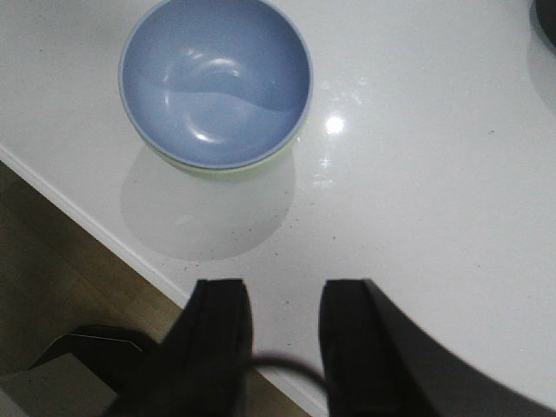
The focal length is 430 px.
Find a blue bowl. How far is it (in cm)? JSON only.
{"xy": [215, 71], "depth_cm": 35.3}
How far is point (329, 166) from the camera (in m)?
0.358
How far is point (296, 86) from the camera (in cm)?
32.6
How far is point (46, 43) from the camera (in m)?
0.405
